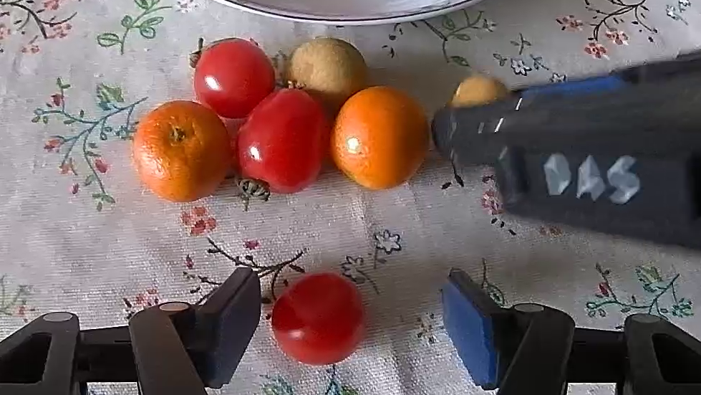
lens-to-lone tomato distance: 5.8 inches
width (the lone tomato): 1.1 inches
